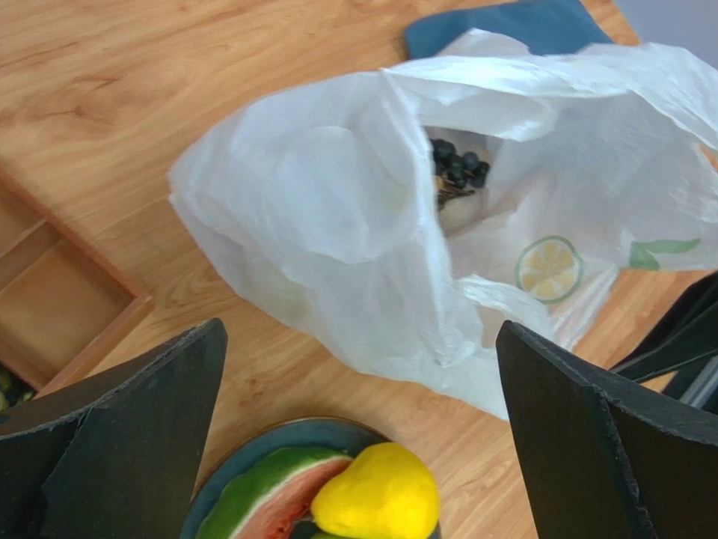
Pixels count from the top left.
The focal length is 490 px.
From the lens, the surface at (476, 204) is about 493mm away.
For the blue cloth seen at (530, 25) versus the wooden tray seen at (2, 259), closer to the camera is the wooden tray.
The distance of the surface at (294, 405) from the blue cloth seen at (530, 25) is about 489mm.
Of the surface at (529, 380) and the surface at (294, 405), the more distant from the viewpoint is the surface at (294, 405).
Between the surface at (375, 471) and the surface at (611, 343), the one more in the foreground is the surface at (375, 471).
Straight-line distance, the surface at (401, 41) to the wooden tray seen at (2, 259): 431mm.
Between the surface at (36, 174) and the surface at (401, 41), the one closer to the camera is the surface at (36, 174).
